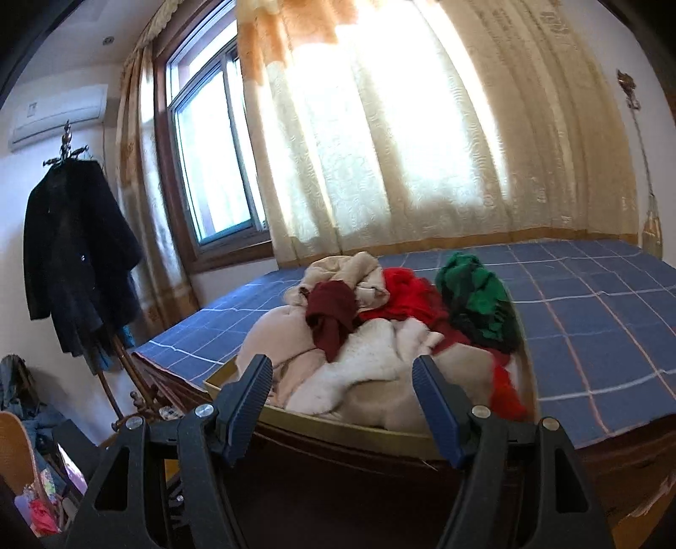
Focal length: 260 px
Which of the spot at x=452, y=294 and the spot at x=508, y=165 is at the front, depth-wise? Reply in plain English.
In the comparison between the spot at x=452, y=294 and the spot at x=508, y=165, the closer to the camera is the spot at x=452, y=294.
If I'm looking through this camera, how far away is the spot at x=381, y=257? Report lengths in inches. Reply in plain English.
The z-distance from the camera to the spot at x=381, y=257 is 27.7 inches.
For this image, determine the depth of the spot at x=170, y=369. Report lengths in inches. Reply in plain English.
Measured from the camera, the spot at x=170, y=369 is 13.4 inches away.
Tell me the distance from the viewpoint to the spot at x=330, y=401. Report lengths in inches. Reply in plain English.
From the lens, the spot at x=330, y=401 is about 7.1 inches away.
